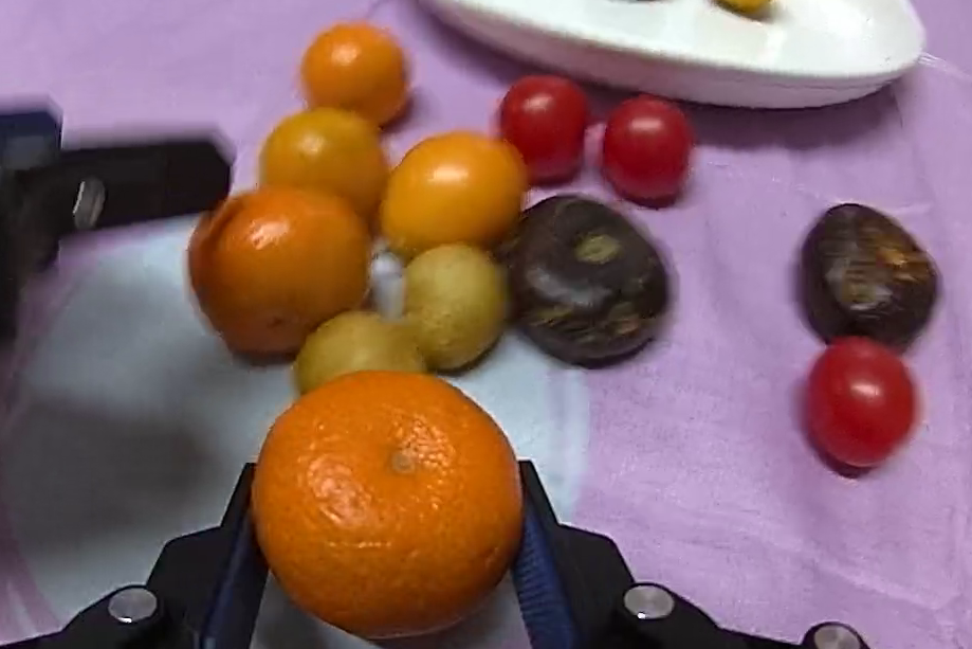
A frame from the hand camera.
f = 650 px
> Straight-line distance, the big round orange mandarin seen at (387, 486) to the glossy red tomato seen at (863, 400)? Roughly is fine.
11 cm
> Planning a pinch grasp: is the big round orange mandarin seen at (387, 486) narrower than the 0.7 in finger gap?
No
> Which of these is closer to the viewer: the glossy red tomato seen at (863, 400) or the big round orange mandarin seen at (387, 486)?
The big round orange mandarin
